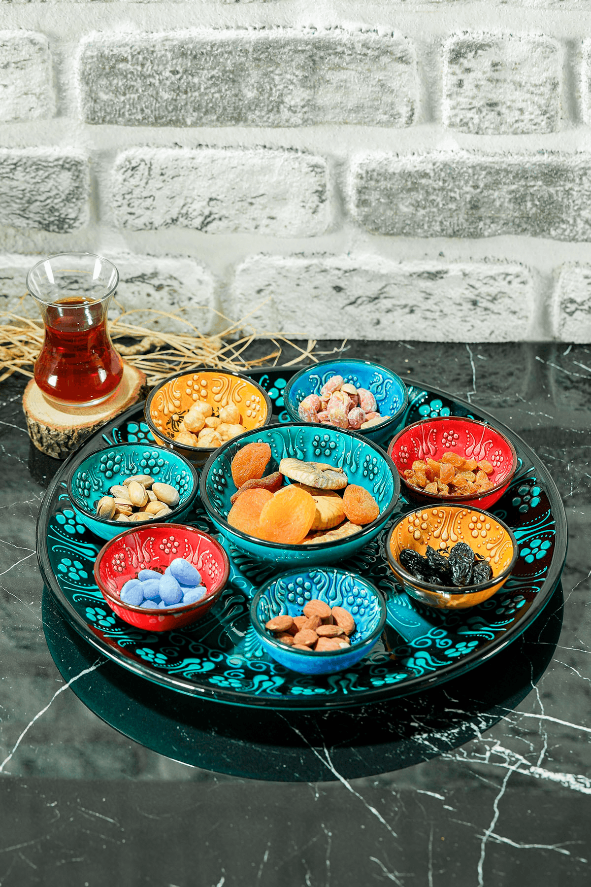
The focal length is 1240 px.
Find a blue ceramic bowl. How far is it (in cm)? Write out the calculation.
Pixel: (306, 449)
Edges: (199, 493), (398, 477)
Apparent size = √((398 - 199)² + (493 - 477)²) = 200 px
Physical size ≈ 12.4 cm
Distance = focal length · physical size / apparent size = 1240 · 12.4 / 200 = 76.9 cm
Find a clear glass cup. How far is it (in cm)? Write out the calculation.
Pixel: (76, 329)
Edges: (71, 253), (82, 405)
Apparent size = √((82 - 71)² + (405 - 253)²) = 152 px
Physical size ≈ 10.5 cm
Distance = focal length · physical size / apparent size = 1240 · 10.5 / 152 = 85.7 cm
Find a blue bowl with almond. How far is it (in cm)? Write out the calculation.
Pixel: (321, 609)
Edges: (251, 618), (385, 616)
Apparent size = √((385 - 251)² + (618 - 616)²) = 134 px
Physical size ≈ 7.3 cm
Distance = focal length · physical size / apparent size = 1240 · 7.3 / 134 = 67.6 cm
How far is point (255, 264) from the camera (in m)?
0.96
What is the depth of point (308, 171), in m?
0.91
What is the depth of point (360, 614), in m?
0.68
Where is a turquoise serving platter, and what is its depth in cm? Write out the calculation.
Pixel: (232, 632)
Edges: (58, 600), (558, 579)
Apparent size = √((558 - 58)² + (600 - 579)²) = 500 px
Physical size ≈ 27.9 cm
Distance = focal length · physical size / apparent size = 1240 · 27.9 / 500 = 69.2 cm
